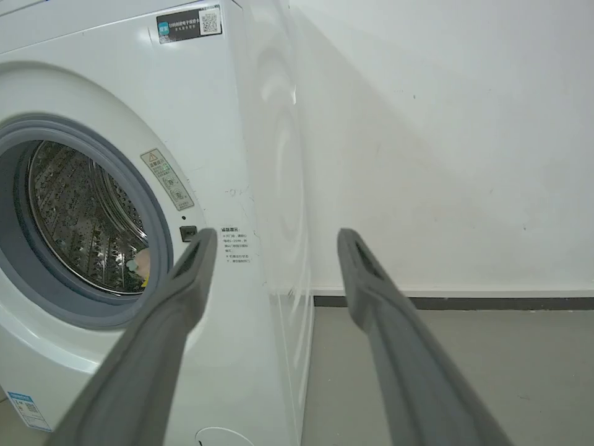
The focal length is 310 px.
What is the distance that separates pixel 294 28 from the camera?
717 millimetres

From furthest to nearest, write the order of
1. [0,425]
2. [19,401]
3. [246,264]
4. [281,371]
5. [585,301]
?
[585,301]
[0,425]
[19,401]
[281,371]
[246,264]

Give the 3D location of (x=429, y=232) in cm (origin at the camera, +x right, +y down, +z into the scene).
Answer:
(35.9, 2.6, 85.9)

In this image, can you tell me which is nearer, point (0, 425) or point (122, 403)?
point (122, 403)

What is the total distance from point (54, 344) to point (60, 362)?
0.036 meters

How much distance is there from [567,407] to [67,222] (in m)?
1.153

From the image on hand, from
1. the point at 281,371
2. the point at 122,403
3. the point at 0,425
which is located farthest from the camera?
the point at 0,425

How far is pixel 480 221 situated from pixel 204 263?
89.9cm

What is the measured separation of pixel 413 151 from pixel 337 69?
0.280 m

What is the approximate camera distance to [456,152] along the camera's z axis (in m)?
0.784

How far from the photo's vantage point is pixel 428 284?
35.79 inches

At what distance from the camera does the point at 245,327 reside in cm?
40.4

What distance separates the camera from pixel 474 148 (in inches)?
30.60

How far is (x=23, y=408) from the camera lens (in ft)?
1.903

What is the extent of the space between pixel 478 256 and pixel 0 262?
3.505 ft

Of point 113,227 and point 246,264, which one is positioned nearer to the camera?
point 246,264

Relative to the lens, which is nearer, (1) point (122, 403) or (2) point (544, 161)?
(1) point (122, 403)

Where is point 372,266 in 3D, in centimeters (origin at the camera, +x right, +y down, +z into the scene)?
(2.3, 1.3, 9.6)

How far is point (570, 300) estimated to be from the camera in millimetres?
865

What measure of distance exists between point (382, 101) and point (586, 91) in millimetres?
449

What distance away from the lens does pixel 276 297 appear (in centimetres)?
42.2

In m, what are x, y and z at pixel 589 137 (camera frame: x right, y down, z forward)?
(0.685, -0.201, 0.740)

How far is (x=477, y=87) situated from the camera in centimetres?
73.0
